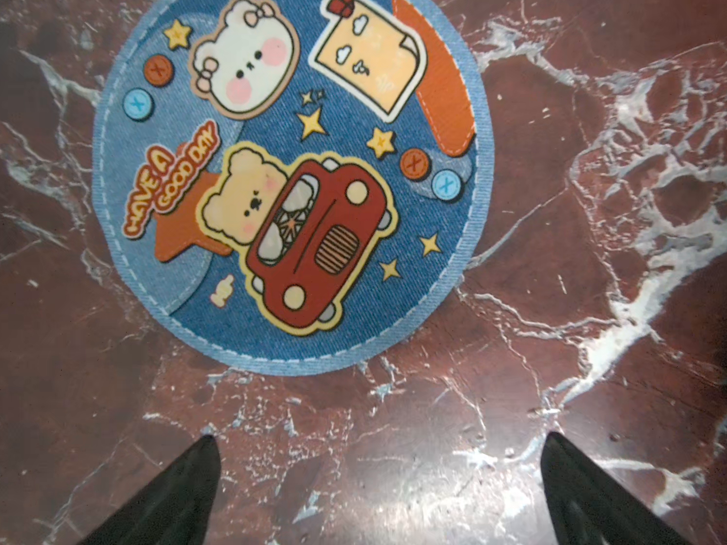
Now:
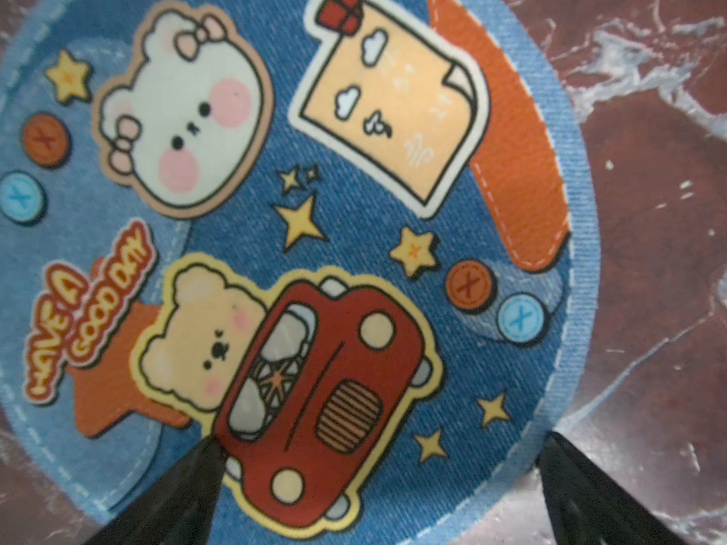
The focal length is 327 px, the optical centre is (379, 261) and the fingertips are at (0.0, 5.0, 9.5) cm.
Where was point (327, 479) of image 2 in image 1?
[321, 292]
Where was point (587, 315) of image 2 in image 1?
[487, 185]
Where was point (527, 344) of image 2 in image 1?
[451, 201]
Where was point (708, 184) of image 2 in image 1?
[558, 110]
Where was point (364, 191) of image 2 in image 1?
[351, 105]
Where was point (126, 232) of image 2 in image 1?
[202, 127]
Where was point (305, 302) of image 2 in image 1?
[312, 173]
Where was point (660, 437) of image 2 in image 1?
[539, 270]
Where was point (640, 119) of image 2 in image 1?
[516, 71]
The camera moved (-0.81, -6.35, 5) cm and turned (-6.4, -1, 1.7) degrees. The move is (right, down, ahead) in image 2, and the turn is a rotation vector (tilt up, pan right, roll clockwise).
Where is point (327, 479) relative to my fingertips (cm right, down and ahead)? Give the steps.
In image 1: (321, 292)
Lens distortion: small
Without the rotation = (321, 292) rotated by (6.4, 1, -1.7) degrees = (328, 257)
Parallax in y = 257 − 479 = -222 px
Pixels from centre = 257 − 261 = -4 px
Depth = (focal length × move down − pixels from centre × move ahead) / parallax = (327 × (-6.35) − (-4) × 5) / (-222) = (-2076.45 − (-20)) / (-222) = -2056.45 / (-222) = 9.3 cm
Right of the camera ≈ -1.5 cm
Down from the camera ≈ 5.8 cm
From the fingertips = (right, down, depth) − fingertips = (-1.5, 5.8, 9.3) − (0.0, 5.0, 9.5) = (-1.5, 0.8, -0.2) cm
Between the fingers? yes
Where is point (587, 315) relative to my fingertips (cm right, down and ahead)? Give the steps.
In image 1: (487, 185)
Lens distortion: small
Without the rotation = (487, 185) rotated by (6.4, 1, -1.7) degrees = (494, 141)
Parallax in y = 141 − 315 = -174 px
Pixels from centre = 141 − 261 = -120 px
Depth = (focal length × move down − pixels from centre × move ahead) / parallax = (327 × (-6.35) − (-120) × 5) / (-174) = (-2076.45 − (-600)) / (-174) = -1476.45 / (-174) = 8.5 cm
Right of the camera = (x − centre x) × depth / focal length = (587 − 379) × 8.5 / 327 = 5.4 cm
Down from the camera = (y − centre y) × depth / focal length = (315 − 261) × 8.5 / 327 = 1.4 cm
From the fingertips = (right, down, depth) − fingertips = (5.4, 1.4, 8.5) − (0.0, 5.0, 9.5) = (5.4, -3.6, -1.0) cm
Between the fingers? no
